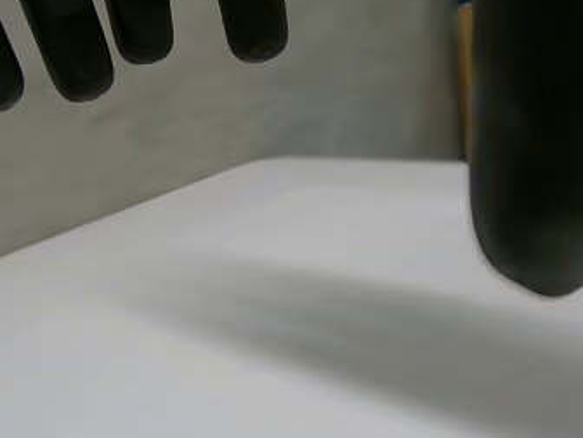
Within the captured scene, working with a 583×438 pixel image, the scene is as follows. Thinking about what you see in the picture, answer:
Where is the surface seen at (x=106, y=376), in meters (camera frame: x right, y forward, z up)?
(-0.111, 0.403, -0.094)

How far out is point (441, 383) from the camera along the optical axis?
348mm

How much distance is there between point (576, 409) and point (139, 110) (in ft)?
1.93

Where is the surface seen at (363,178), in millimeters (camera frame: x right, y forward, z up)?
(76, 747, 45)

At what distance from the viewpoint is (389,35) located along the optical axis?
113.6 cm

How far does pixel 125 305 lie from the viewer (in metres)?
0.50

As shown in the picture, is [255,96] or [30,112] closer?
[30,112]

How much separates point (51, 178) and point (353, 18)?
0.57 metres

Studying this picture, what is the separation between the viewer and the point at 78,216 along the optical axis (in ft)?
2.37

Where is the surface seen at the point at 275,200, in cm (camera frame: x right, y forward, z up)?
(-1.8, 70.9, 2.0)

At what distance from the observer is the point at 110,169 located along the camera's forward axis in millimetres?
749

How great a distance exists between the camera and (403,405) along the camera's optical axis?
33.5 centimetres

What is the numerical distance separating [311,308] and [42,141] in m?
0.38

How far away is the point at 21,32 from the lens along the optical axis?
0.65 m

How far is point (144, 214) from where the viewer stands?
73.3 cm

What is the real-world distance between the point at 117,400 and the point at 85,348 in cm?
8.2

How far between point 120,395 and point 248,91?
589mm

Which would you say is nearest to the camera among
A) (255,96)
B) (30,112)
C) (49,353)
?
(49,353)

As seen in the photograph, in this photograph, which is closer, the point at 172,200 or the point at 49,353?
the point at 49,353

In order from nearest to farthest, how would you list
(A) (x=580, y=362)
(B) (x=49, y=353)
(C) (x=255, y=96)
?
1. (A) (x=580, y=362)
2. (B) (x=49, y=353)
3. (C) (x=255, y=96)

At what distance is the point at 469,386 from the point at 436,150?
0.98 meters

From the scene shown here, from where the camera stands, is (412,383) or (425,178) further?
(425,178)

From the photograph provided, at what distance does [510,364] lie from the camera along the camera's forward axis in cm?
35.5
